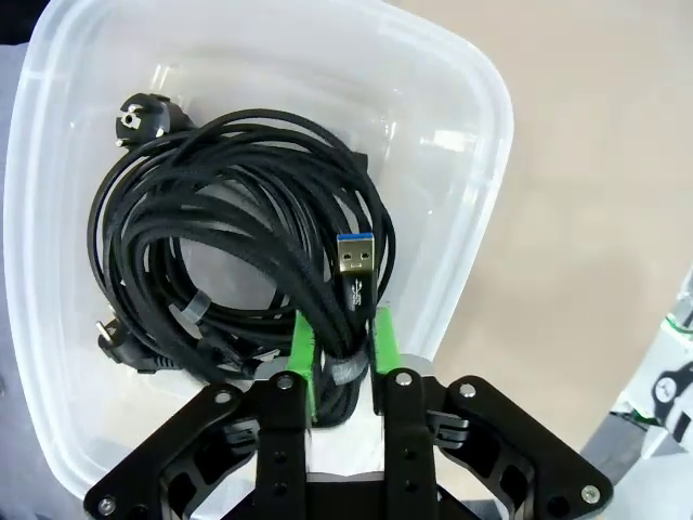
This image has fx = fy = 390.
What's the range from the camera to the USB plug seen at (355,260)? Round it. Its depth is about 15 centimeters.
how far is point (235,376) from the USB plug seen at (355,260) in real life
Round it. 13 centimeters or so.
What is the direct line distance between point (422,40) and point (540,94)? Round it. 17 centimeters or so.
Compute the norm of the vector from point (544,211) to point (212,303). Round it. 25 centimeters or so.
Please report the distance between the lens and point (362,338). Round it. Depth: 15 centimeters.
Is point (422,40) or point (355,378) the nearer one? Point (422,40) sits closer.
